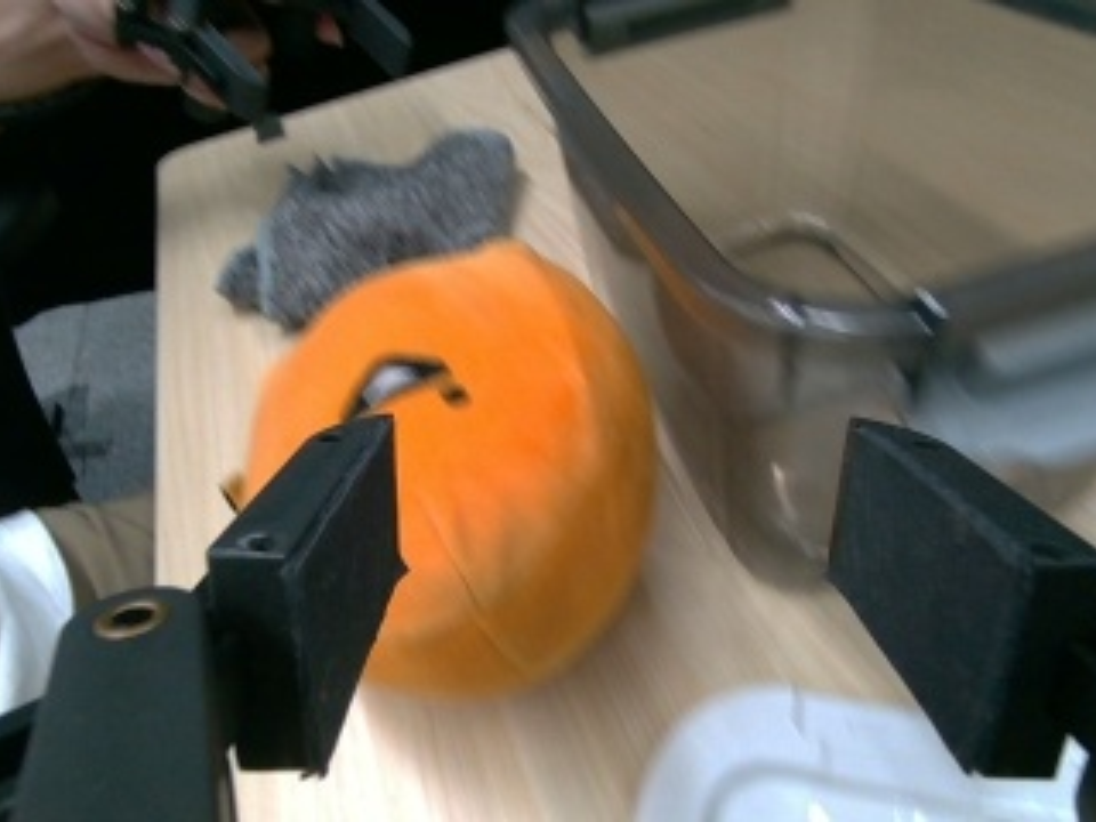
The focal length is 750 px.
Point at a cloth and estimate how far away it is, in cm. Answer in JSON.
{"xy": [364, 214], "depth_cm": 36.1}
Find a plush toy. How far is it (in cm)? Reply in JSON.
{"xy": [467, 344], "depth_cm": 18.4}
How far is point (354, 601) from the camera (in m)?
0.08
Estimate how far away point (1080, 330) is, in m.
0.15
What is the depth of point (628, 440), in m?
0.19
